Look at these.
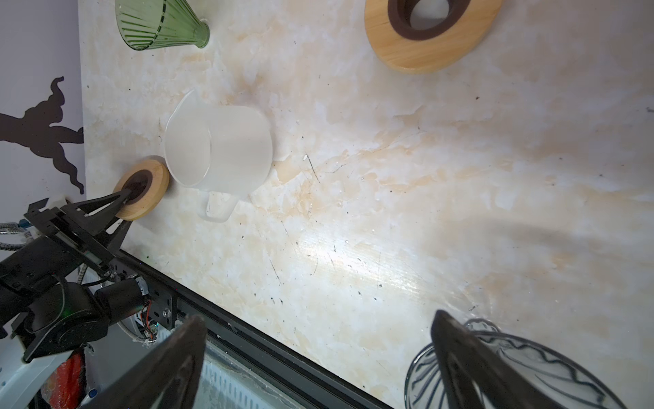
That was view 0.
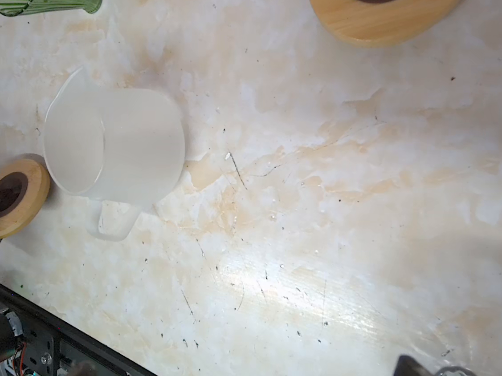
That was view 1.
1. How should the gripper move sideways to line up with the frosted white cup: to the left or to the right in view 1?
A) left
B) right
A
